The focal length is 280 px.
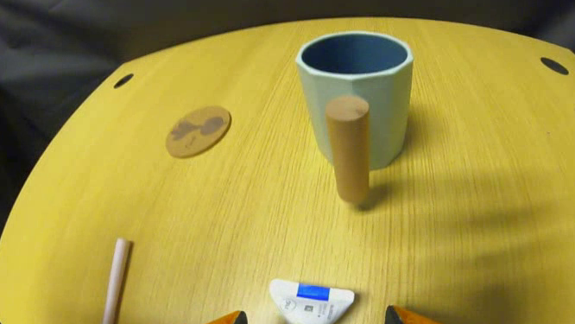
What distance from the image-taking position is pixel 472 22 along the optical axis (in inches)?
15.19

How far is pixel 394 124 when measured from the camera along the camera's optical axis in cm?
18.4

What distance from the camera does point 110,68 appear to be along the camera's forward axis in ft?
2.07

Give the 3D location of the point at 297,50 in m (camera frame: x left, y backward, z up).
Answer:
(-0.012, -0.395, 0.196)

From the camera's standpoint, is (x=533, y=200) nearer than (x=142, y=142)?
Yes

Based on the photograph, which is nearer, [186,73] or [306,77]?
[306,77]

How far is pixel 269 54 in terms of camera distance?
15.97 inches

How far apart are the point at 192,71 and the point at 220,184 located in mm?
296

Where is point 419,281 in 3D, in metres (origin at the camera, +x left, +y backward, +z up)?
(-0.086, -0.149, -0.086)

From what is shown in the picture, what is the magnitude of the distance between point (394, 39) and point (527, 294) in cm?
23.2

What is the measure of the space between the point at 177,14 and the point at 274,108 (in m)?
0.44

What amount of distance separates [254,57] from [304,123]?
0.688 ft

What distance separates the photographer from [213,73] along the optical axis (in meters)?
0.40

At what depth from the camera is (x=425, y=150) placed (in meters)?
0.22

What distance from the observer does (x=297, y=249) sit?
18.8 centimetres

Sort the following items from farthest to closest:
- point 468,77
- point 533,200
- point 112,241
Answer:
point 468,77 > point 112,241 > point 533,200

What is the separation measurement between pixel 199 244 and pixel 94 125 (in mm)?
404

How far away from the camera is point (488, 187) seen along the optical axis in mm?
180

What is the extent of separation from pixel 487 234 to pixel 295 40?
416 mm

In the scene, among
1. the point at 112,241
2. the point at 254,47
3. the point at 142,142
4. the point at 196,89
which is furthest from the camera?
the point at 254,47

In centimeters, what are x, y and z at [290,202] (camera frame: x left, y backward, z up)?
(-0.2, -21.5, -3.6)

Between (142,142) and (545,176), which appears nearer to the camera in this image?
(545,176)

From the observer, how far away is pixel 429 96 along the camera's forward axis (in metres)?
0.26
